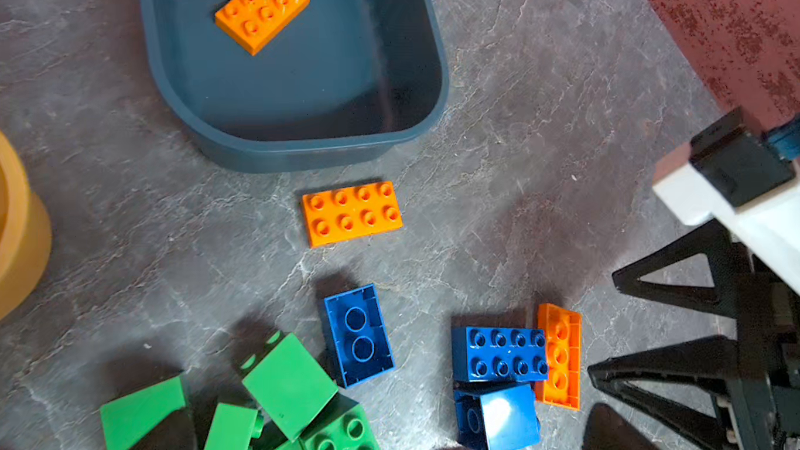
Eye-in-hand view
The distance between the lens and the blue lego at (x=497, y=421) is 23.6 cm.
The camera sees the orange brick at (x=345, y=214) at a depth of 25.9 cm.
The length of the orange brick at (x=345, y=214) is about 6.3 cm.
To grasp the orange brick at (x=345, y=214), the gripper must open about 3.1 cm.
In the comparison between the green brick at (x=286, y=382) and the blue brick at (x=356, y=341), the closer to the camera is the green brick.
